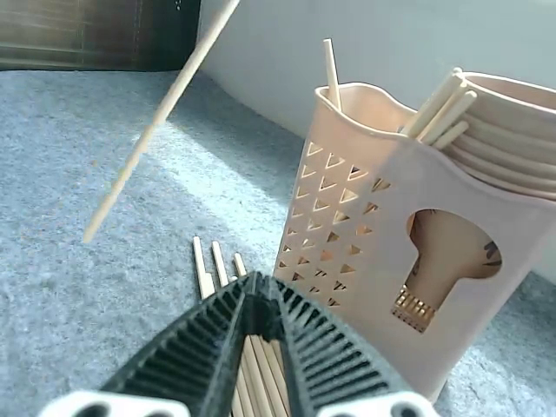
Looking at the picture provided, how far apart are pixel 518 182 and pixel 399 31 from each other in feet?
1.201

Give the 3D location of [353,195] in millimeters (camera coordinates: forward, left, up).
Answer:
(229, -38, 8)

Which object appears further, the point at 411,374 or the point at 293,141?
the point at 293,141

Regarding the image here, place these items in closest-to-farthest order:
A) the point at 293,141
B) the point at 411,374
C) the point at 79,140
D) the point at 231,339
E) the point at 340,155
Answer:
the point at 231,339 → the point at 340,155 → the point at 411,374 → the point at 79,140 → the point at 293,141

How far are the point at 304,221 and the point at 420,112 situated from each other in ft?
0.330

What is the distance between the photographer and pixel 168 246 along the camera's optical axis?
323 mm

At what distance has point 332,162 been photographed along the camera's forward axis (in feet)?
0.766

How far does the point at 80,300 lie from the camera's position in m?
0.259

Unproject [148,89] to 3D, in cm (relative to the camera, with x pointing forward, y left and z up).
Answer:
(62.6, 22.4, 19.1)

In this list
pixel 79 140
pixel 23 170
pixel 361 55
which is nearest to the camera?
pixel 23 170

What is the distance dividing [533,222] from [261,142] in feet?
1.374

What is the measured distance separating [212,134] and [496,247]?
1.376 feet

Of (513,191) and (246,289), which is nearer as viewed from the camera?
(246,289)

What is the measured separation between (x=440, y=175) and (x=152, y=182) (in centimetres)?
29.7

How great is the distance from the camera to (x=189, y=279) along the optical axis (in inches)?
11.76

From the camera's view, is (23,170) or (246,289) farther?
(23,170)

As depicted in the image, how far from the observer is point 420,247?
0.219 metres

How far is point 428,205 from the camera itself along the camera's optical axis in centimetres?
20.1

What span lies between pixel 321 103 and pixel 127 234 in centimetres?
19.9

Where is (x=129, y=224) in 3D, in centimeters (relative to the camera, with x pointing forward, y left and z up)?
(33.4, 13.6, -1.3)

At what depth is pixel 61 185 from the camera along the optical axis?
35.8cm

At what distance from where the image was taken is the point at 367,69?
516 mm

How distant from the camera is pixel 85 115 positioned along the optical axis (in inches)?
19.46
